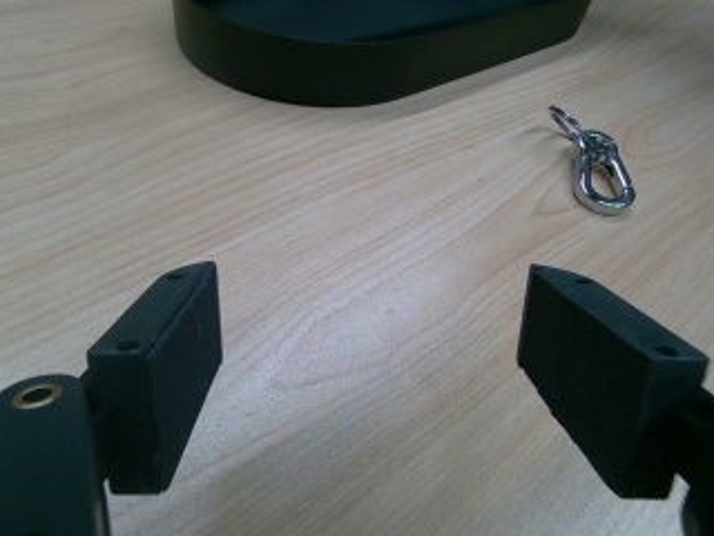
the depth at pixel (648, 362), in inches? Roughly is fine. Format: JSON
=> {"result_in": 3}
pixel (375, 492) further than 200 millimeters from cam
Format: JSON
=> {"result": false}
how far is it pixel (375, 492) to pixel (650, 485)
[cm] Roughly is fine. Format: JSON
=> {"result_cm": 6}
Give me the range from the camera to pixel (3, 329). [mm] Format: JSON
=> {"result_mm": 129}
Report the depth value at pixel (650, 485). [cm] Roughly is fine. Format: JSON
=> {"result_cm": 7}
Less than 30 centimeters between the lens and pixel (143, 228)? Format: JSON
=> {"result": true}
